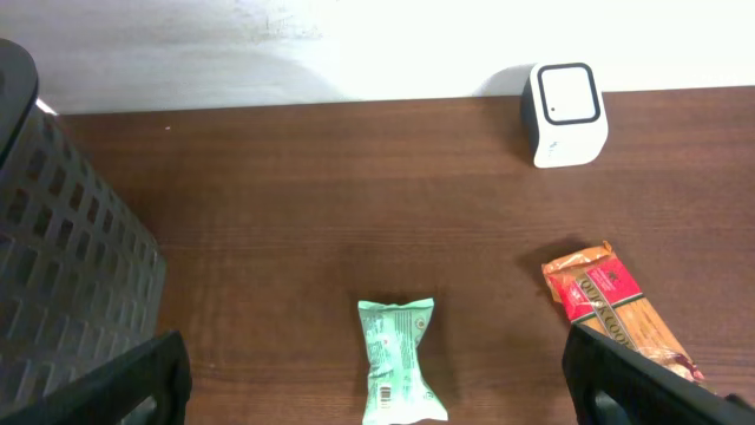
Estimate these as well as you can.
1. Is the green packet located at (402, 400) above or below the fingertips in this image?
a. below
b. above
a
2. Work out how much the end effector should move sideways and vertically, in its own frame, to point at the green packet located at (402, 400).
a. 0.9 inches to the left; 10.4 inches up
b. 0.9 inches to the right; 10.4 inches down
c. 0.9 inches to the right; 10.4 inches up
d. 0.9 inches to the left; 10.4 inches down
b
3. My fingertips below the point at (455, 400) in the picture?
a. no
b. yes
a
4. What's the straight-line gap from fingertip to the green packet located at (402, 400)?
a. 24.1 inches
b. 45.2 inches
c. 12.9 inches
c
